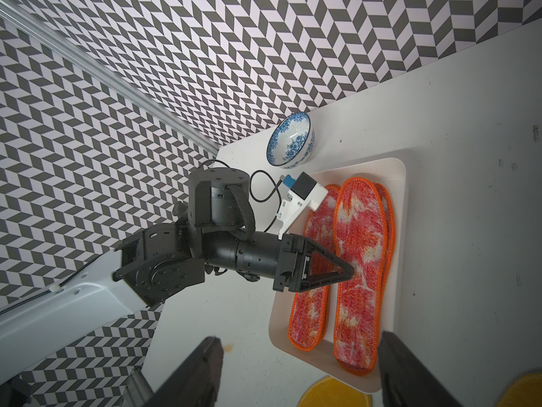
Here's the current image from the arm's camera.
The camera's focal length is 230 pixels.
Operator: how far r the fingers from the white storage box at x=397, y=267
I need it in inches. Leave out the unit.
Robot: 9.1
